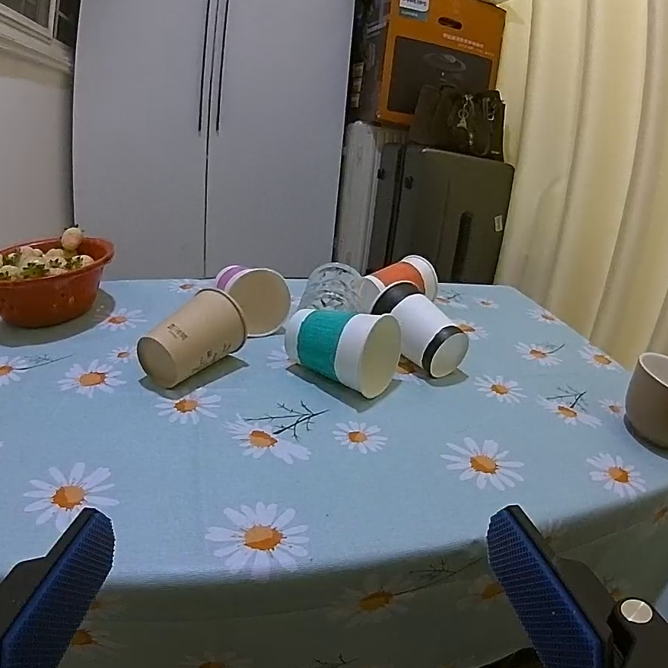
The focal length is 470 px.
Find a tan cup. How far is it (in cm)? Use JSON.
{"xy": [206, 328], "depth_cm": 40.9}
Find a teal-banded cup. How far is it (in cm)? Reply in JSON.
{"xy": [349, 348], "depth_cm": 39.1}
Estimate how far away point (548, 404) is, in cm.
43.5
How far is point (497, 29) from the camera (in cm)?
117.7
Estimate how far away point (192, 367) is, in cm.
40.4
